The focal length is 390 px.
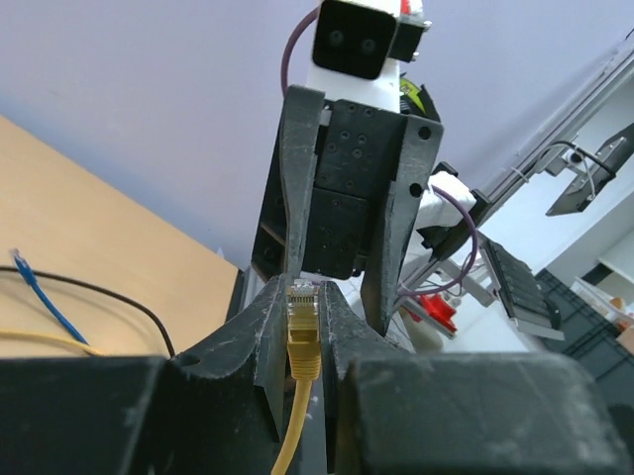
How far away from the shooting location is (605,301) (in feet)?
7.076

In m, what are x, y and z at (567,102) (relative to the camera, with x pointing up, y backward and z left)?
(0.270, -0.736, -0.475)

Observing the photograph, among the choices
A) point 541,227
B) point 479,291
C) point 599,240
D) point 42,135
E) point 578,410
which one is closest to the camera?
point 578,410

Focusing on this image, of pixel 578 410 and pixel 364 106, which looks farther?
pixel 364 106

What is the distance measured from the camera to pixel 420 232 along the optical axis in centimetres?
55.1

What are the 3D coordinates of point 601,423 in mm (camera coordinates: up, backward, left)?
(-14, -30, -22)

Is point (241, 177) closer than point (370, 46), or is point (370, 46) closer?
point (370, 46)

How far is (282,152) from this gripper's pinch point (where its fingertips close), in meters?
0.080

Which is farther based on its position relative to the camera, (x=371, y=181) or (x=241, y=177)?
(x=241, y=177)

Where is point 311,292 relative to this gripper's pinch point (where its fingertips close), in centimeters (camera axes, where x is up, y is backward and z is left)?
(-0.1, 1.4, -0.3)

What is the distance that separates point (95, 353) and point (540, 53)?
0.852 m

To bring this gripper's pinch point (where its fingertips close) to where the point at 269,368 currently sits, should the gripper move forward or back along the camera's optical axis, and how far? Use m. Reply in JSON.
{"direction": "back", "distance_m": 0.063}

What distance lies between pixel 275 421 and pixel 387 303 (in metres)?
0.079

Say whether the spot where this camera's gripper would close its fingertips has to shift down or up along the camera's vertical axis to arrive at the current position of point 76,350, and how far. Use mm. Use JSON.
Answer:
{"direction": "down", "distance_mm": 105}

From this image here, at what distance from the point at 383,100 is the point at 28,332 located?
429mm

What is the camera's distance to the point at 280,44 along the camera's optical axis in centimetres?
67.5

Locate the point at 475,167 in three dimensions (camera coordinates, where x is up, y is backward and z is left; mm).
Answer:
(154, -788, -317)

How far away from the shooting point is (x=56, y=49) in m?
0.656

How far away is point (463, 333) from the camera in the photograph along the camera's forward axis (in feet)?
9.199

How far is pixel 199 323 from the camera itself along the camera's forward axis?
1.996ft

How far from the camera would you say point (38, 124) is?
0.702m

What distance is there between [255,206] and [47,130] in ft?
1.327

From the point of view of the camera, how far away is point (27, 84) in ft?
2.211

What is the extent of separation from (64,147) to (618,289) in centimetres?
273.9

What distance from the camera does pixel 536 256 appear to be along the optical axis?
2.528m

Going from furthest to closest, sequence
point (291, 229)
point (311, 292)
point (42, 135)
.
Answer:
point (42, 135), point (291, 229), point (311, 292)

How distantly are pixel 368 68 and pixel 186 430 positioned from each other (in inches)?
8.51
